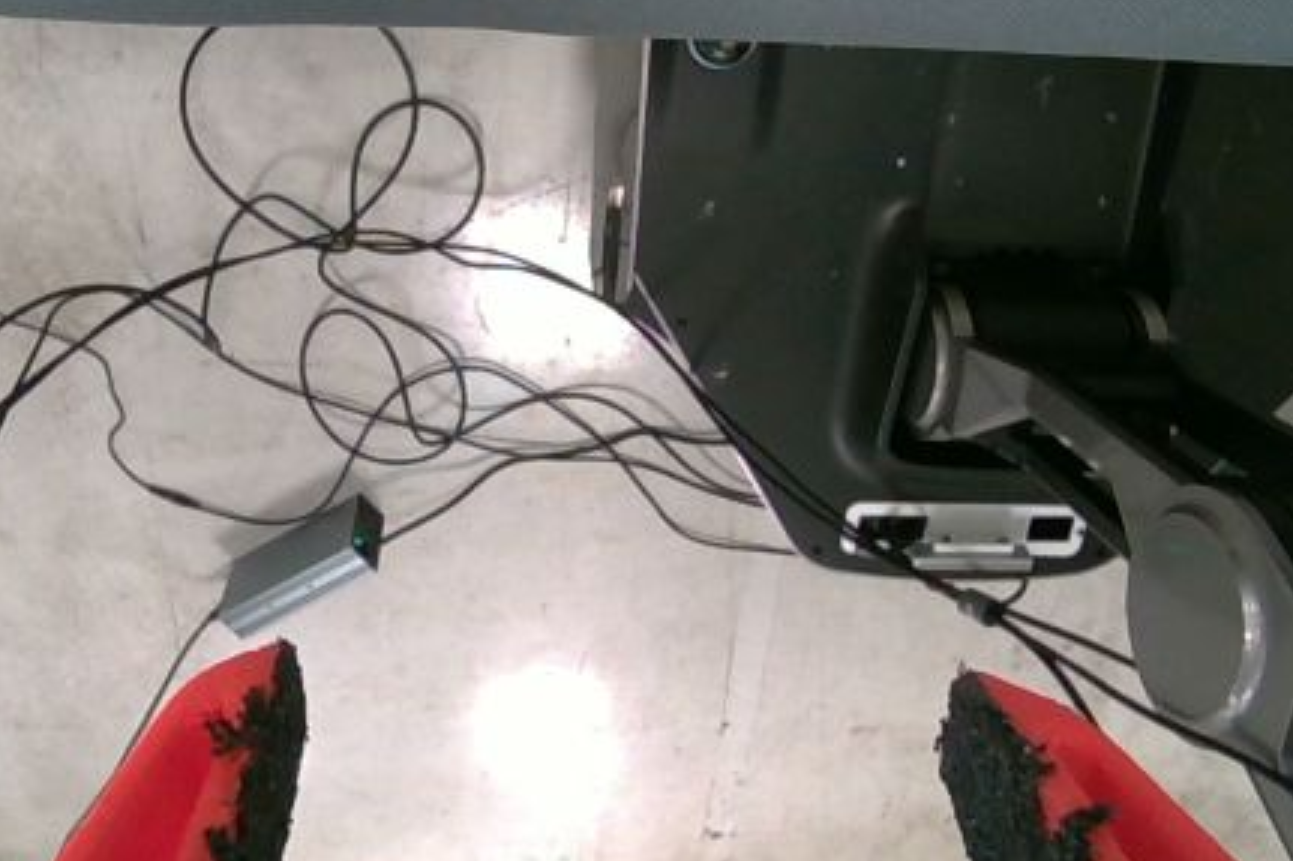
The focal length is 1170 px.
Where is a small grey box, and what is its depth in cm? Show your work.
Location: (298, 568)
Opposite edges: (216, 612), (382, 520)
Size in the image = √((382 - 216)² + (612 - 520)²) = 190 px
True size ≈ 22.6 cm
Depth = focal length × true size / size in the image = 1170 × 22.6 / 190 = 139.2 cm
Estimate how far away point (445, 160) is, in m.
1.152
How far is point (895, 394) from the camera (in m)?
0.928
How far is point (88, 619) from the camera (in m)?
1.527
